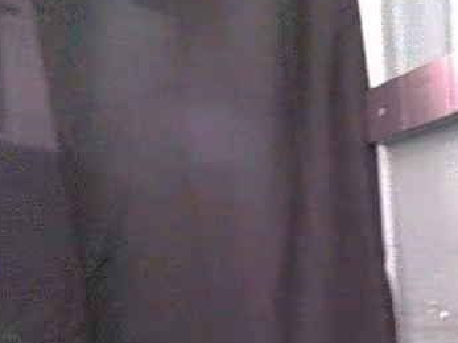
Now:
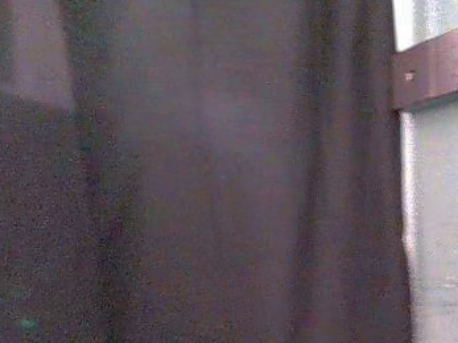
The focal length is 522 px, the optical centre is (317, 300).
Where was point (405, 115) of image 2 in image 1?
[381, 148]
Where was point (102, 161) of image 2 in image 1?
[87, 201]
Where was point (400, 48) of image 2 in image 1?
[373, 85]
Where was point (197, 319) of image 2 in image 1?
out of view
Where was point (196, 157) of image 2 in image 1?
[178, 194]
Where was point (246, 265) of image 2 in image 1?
[230, 297]
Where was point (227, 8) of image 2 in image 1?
[206, 53]
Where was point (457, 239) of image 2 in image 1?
[435, 265]
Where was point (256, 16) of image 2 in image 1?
[234, 59]
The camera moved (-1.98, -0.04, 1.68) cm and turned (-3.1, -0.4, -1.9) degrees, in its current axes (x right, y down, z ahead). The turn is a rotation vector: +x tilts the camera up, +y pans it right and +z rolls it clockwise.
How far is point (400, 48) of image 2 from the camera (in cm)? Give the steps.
Same point in image 1: (373, 85)
Lens distortion: small
Corrected for the turn = (373, 85) rotated by (3.1, 0.4, 1.9) degrees = (386, 53)
Parallax in x = 386 - 400 = -14 px
Pixels from centre = 386 - 317 = 69 px
Depth = (focal length * move right - pixels from centre * move ahead) / parallax = (522 * (-1.98) - 69 * 1.68) / (-14) = (-1033.56 - 115.92) / (-14) = -1149.48 / (-14) = 82.1 cm
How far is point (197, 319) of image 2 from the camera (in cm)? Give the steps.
Same point in image 1: out of view, so can't triangulate
Depth ≈ 82.2 cm
